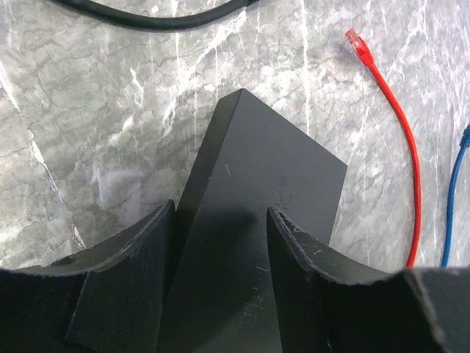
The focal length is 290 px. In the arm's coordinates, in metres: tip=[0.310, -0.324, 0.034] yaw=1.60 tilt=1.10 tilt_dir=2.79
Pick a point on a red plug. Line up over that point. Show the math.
Red plug: pixel (356, 42)
Where the gripper would land: (222, 212)
Gap right in the picture ≈ 0.132 m
Gap up in the picture ≈ 0.141 m
Picture right, in the arm's axes = (cos(yaw), sin(yaw)) = (cos(1.60), sin(1.60)) = (-0.029, 1.000)
Picture up, in the arm's axes = (-sin(yaw), cos(yaw)) = (-1.000, -0.029)
Move = gap right × picture right + gap up × picture up = 0.132 × (-0.029, 1.000) + 0.141 × (-1.000, -0.029) = (-0.145, 0.128) m
Goal = tip + move = (0.310, -0.324) + (-0.145, 0.128) = (0.165, -0.196) m
Length of the move = √((-0.145)² + 0.128²) = 0.193 m
Lined up before moving (within 0.02 m)? 0.193 ≥ 0.02, so no
